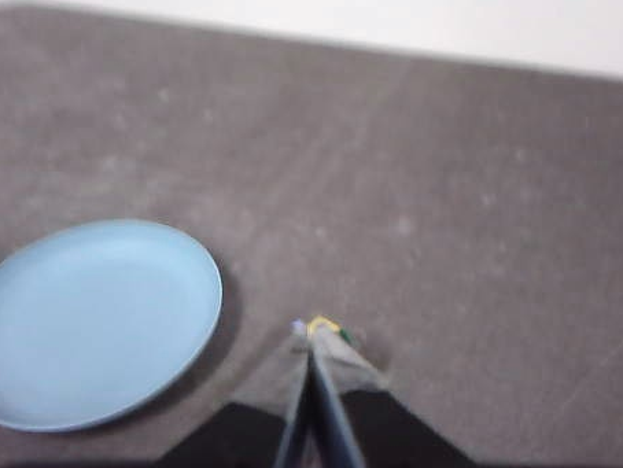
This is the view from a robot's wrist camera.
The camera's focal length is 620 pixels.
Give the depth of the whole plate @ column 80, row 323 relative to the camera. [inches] 18.9 inches
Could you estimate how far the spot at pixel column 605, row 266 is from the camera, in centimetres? 50.4 centimetres
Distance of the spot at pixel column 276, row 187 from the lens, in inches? 23.7 inches
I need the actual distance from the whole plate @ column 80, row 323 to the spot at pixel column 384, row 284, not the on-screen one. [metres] 0.241 metres
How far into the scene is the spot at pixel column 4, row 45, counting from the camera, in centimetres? 86.7 centimetres
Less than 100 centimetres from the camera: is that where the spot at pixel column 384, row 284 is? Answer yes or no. yes
